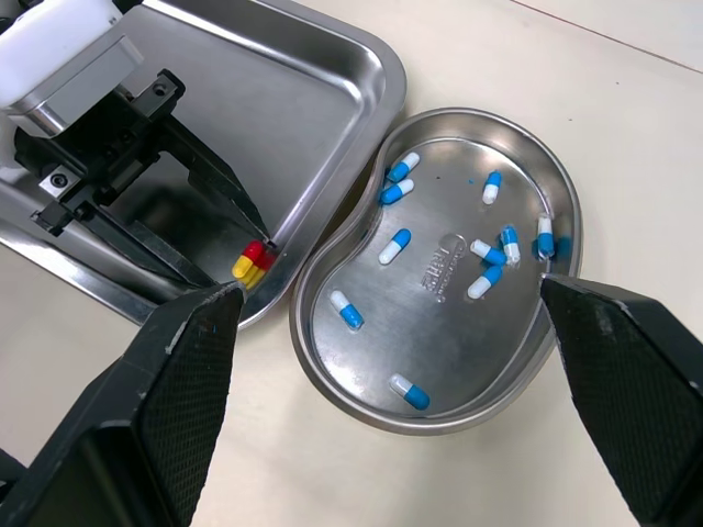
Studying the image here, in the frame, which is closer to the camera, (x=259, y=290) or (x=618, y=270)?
(x=259, y=290)

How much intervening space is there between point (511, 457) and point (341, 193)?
0.475 feet

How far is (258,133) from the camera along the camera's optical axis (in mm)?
257

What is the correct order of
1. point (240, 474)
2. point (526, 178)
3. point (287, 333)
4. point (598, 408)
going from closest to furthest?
point (598, 408)
point (240, 474)
point (287, 333)
point (526, 178)

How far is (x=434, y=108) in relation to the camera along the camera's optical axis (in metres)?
0.261

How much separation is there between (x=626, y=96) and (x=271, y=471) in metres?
0.300

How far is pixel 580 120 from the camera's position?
260 millimetres

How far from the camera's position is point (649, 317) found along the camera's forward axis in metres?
0.069

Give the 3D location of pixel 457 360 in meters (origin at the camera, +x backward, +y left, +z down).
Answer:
(-0.201, -0.050, 0.046)

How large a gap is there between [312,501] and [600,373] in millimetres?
143

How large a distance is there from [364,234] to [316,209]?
0.028m

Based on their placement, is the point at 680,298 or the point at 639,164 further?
the point at 639,164

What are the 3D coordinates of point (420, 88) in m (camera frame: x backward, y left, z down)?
(-0.267, -0.043, -0.110)

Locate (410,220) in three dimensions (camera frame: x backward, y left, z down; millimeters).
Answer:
(-232, -32, -23)

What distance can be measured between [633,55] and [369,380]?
10.96 inches

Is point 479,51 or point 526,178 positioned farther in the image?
point 479,51

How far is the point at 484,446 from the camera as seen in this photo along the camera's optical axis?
18.7cm

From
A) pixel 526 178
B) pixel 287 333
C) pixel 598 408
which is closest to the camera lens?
pixel 598 408

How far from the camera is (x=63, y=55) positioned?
0.116m

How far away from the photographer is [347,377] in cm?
19.6

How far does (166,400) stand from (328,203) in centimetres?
16.0

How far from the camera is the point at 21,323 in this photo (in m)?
0.206

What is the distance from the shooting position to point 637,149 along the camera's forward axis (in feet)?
0.826
